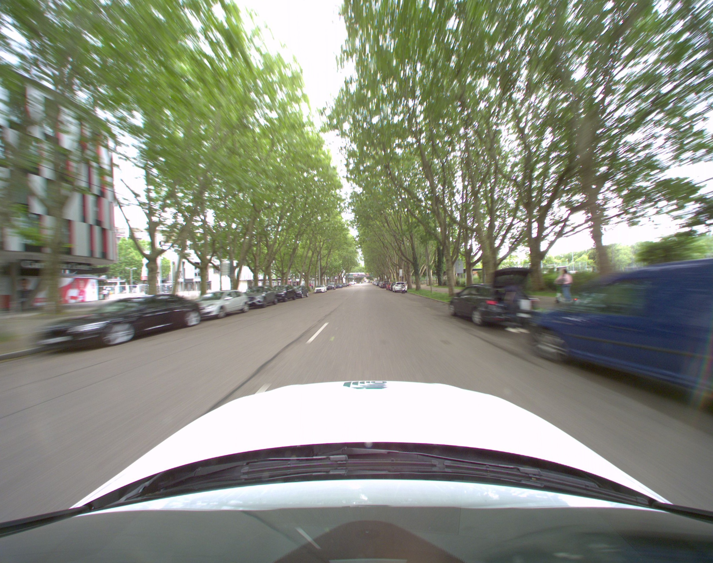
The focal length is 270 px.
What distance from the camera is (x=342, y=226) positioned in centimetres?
4116

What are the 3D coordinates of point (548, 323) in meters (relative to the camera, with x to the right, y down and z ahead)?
(3.60, 0.82, 5.12)

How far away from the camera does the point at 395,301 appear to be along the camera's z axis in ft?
66.4

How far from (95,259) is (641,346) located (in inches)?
1441

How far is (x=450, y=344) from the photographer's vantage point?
21.1 feet

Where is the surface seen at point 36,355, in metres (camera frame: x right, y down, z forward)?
(-8.74, 2.01, 7.17)

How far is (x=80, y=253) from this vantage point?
78.1ft

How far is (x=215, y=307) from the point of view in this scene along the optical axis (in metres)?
13.3

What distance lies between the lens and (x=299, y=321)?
35.4 ft

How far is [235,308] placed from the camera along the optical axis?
15106 mm

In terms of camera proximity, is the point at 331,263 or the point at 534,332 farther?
the point at 331,263

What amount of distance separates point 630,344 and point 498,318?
4574 millimetres

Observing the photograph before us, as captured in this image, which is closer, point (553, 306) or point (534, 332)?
point (553, 306)

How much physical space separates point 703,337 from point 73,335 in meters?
12.5

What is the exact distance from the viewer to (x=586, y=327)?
4.41m

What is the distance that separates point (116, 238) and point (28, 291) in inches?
403

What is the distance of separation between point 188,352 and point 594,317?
8112 millimetres

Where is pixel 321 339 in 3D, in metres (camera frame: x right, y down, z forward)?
(-1.04, 1.54, 6.99)

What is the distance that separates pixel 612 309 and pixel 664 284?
0.75 meters

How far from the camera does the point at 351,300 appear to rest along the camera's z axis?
21.9 metres

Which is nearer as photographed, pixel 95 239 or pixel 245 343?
pixel 245 343

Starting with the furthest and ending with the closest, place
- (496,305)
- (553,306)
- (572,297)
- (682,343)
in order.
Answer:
(496,305) > (553,306) > (572,297) > (682,343)

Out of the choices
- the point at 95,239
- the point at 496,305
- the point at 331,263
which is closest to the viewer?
the point at 496,305
